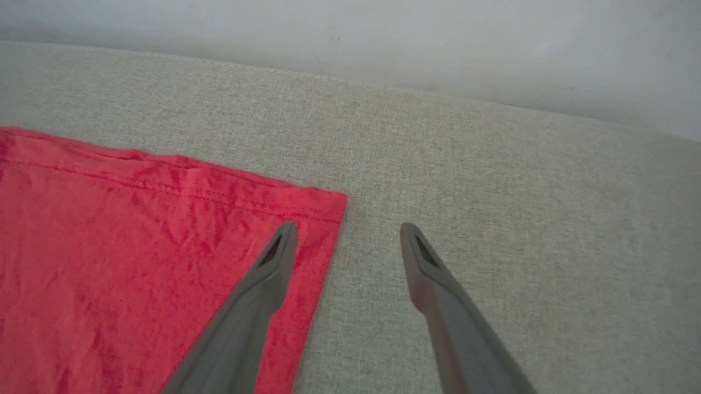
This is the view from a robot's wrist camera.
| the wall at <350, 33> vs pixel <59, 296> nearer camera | pixel <59, 296> |
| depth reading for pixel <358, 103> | 8 inches |
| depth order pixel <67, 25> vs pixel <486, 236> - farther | pixel <67, 25> |
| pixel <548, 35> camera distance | 9 inches |
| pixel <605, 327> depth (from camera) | 6 inches |
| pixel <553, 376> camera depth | 6 inches |
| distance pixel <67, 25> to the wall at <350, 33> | 14 inches |
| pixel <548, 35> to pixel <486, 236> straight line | 8 inches |
